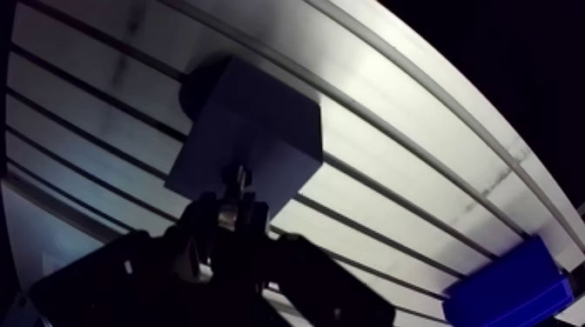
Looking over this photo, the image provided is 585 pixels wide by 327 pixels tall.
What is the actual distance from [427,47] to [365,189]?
0.448 ft

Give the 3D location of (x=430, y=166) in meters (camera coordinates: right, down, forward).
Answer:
(0.126, -0.005, 0.278)

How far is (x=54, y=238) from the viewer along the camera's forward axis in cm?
34.9

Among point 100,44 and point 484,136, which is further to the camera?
point 484,136

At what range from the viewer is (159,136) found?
0.880 feet

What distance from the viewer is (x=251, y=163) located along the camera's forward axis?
19.2 cm

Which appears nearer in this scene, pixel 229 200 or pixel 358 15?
pixel 229 200

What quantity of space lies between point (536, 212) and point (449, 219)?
123mm

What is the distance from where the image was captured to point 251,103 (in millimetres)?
189

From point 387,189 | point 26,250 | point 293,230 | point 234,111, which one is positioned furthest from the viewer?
point 26,250

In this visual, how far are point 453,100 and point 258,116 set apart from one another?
0.163m

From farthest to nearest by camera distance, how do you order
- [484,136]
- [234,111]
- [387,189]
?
1. [387,189]
2. [484,136]
3. [234,111]

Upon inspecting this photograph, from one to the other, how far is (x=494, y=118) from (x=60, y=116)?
394mm

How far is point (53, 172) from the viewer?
0.979 ft

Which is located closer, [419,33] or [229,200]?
[229,200]

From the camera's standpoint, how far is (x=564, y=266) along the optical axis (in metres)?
0.385

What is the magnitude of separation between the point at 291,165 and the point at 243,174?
0.091ft

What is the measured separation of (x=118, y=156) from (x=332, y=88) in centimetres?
20.1

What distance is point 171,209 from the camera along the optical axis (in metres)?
0.320

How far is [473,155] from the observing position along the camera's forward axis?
10.52 inches

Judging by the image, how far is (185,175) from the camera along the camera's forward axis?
0.200 m

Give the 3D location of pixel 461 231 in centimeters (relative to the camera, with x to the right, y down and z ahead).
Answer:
(19.0, 6.5, 32.8)

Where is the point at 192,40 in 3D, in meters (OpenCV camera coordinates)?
(-0.068, -0.094, 0.217)
